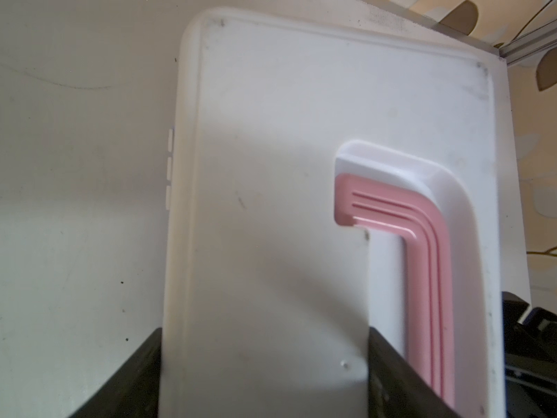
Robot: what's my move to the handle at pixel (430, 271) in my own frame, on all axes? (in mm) right by 74 millimetres, up by 19 millimetres, forward by 18 millimetres
